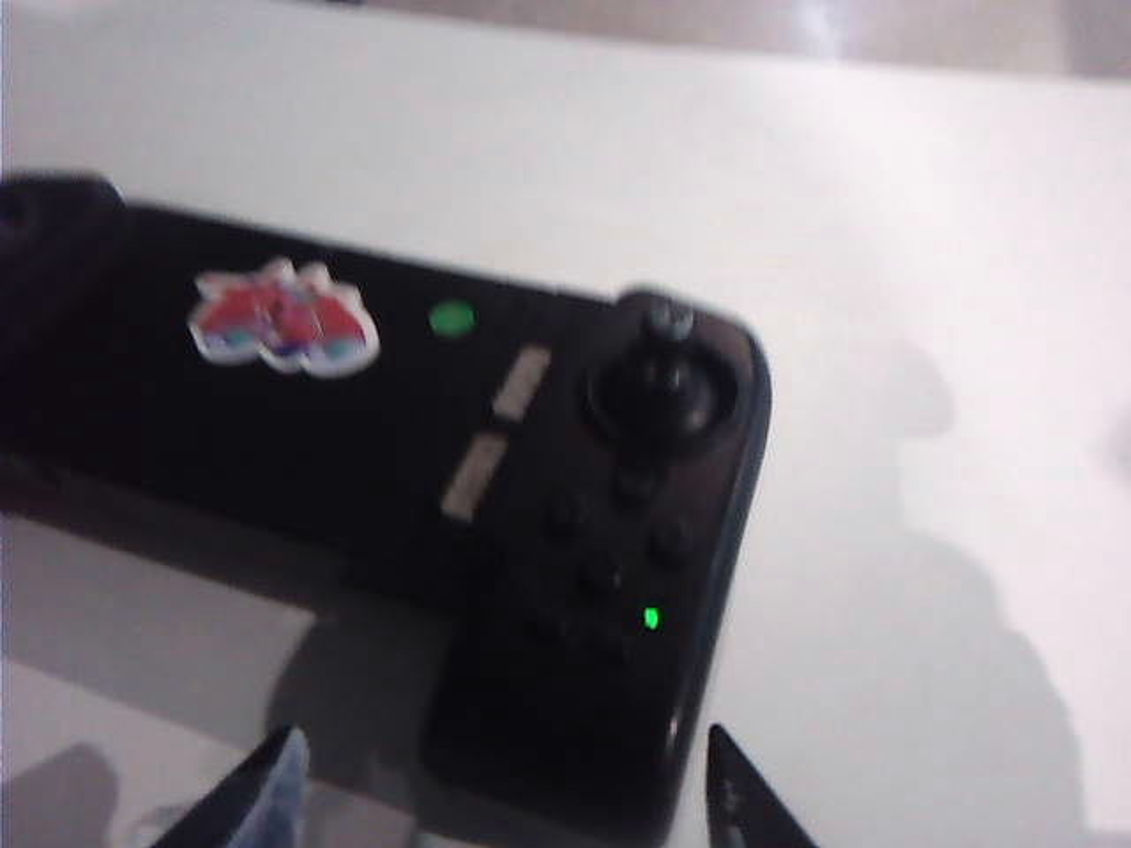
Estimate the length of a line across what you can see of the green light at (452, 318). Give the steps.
Real size ≈ 1.0 cm
Edges: (428, 318), (474, 318)
Apparent size = 474 - 428 = 46 px
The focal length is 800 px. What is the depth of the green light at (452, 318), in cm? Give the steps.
Distance from the camera = focal length · real size / apparent size = 800 · 1.0 / 46 = 17.4 cm
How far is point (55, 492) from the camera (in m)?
0.17
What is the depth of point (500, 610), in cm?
12.7
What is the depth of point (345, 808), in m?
0.14
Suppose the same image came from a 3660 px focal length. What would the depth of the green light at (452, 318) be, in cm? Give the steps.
Distance from the camera = focal length · real size / apparent size = 3660 · 1.0 / 46 = 79.6 cm
